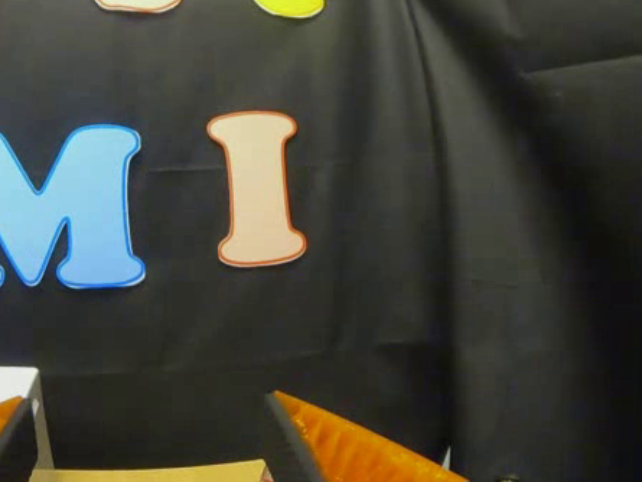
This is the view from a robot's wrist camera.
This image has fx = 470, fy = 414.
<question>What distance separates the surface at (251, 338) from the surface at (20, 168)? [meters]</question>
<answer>roughly 0.516 meters</answer>
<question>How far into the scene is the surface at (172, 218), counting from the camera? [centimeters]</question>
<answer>roughly 72.7 centimeters</answer>
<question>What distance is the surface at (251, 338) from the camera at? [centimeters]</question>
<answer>roughly 79.4 centimeters</answer>
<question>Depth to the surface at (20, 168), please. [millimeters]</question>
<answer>roughly 603 millimeters</answer>
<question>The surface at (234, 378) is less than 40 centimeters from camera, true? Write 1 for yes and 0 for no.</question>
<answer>0</answer>
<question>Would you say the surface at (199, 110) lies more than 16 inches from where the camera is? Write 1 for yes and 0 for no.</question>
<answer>1</answer>
